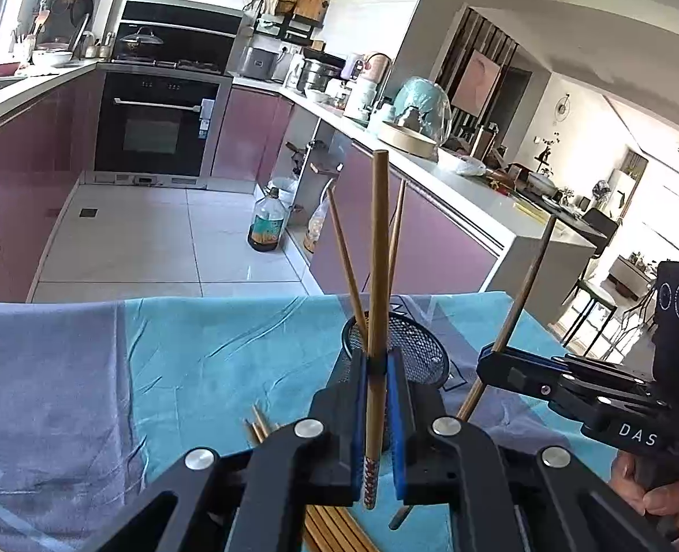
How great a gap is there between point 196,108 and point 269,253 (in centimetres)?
98.7

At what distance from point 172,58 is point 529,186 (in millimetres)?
2518

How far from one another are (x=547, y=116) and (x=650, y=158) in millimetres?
2253

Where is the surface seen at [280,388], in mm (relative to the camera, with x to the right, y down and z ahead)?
(-53, 98, 296)

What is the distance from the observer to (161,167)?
6.339 ft

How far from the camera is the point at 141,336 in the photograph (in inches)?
10.95

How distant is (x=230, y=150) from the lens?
2.071 meters

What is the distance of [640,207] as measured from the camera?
4.054m

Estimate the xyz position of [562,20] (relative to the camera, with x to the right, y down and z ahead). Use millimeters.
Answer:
(1708, -2036, 1843)

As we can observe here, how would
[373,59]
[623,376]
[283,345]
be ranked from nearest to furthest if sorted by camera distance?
[623,376] → [283,345] → [373,59]

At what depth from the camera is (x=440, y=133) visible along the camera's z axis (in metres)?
1.533

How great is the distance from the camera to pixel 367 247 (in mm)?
1193

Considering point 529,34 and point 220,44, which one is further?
point 529,34

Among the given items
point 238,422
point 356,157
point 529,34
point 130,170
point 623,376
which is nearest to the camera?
point 623,376

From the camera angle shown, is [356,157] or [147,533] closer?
[147,533]

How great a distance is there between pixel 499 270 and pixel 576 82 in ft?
13.923

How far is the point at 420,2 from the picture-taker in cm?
132.7

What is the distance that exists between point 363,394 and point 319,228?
5.138 feet

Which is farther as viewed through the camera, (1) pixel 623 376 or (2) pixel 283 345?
(2) pixel 283 345

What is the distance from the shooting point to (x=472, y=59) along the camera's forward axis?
2.870m

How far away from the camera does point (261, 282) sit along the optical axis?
159.0cm

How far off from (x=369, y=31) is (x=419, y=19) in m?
0.370

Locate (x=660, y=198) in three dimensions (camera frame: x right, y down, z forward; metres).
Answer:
(4.950, -1.199, 3.733)
